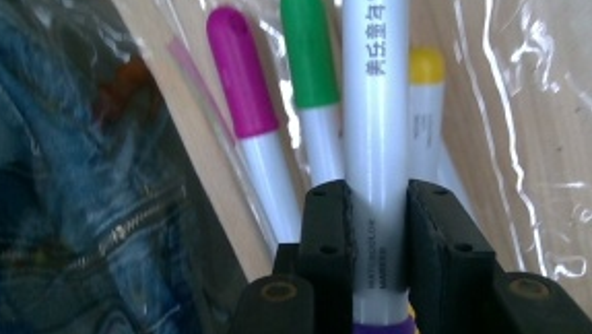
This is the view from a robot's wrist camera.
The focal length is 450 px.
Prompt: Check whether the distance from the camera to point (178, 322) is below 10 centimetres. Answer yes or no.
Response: no

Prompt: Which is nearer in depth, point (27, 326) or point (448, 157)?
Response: point (448, 157)

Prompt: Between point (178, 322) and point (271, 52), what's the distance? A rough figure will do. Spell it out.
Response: fifteen centimetres

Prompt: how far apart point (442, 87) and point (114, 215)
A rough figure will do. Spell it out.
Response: seventeen centimetres

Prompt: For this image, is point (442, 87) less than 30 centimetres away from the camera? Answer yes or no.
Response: yes

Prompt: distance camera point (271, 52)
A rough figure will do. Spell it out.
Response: eighteen centimetres

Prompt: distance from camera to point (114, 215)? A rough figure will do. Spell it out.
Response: twenty-three centimetres

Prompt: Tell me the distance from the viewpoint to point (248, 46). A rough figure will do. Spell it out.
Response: seventeen centimetres

